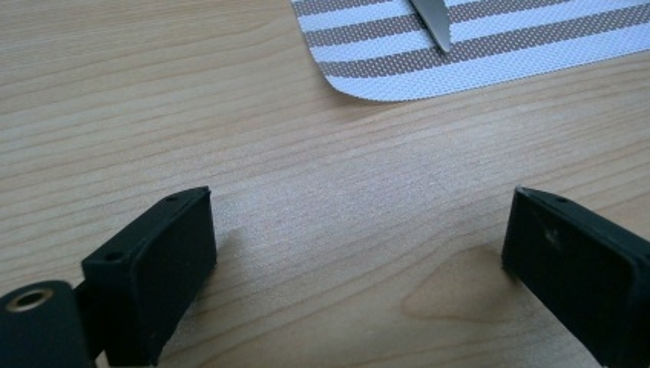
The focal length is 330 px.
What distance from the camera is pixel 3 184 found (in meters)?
0.11

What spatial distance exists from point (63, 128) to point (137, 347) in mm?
102

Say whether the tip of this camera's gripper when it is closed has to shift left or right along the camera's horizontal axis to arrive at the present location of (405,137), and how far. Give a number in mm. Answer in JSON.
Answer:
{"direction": "right", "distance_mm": 19}

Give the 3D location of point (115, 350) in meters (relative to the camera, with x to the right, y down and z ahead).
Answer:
(-0.040, 0.031, 0.062)

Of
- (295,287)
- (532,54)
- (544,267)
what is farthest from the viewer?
(532,54)

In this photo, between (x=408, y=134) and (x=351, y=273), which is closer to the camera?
(x=351, y=273)

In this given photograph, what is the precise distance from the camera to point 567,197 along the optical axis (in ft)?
0.36

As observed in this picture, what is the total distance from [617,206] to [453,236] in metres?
0.06

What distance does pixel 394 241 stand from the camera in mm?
103

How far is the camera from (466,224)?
0.347 feet

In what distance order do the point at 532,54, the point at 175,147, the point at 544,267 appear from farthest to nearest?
the point at 532,54 > the point at 175,147 > the point at 544,267

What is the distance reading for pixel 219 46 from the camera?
0.14 metres

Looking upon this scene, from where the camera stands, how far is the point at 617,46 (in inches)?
5.57

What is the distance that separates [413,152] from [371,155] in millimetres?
15

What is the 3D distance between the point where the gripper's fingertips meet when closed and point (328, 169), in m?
0.01

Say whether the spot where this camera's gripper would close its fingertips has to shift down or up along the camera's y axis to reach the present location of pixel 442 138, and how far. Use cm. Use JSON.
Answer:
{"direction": "up", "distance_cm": 2.4}

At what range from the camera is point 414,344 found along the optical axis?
0.09m

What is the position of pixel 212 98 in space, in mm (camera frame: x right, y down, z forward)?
(-44, -33, 129)

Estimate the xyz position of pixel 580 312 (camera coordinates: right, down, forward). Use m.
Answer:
(0.052, 0.026, 0.067)

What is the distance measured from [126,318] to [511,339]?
3.70 inches

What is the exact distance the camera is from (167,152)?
0.12m

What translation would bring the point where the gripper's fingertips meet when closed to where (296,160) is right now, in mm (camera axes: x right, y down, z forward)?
(-20, -16, 3)

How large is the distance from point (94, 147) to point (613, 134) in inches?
7.46

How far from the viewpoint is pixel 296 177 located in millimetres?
114

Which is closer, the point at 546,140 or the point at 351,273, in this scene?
the point at 351,273

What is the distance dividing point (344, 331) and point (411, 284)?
0.02 meters

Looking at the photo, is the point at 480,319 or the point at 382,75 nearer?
the point at 480,319
